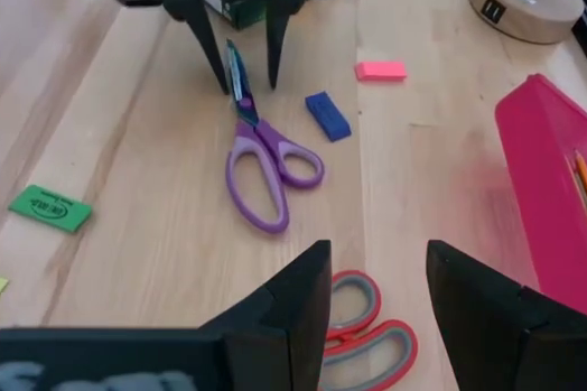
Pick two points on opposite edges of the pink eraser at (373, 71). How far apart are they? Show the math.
Real size ~ 5.0 cm
Edge pixels: (355, 71), (404, 71)
Size in the image = 404 - 355 = 49 px
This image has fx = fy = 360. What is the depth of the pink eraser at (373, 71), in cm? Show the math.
Distance = focal length * real size / size in the image = 360 * 5.0 / 49 = 36.7 cm
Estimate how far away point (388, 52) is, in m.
0.388
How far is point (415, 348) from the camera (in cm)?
22.2
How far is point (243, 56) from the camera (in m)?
0.345
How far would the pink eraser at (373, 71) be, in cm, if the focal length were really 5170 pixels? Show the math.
Distance = focal length * real size / size in the image = 5170 * 5.0 / 49 = 527.6 cm
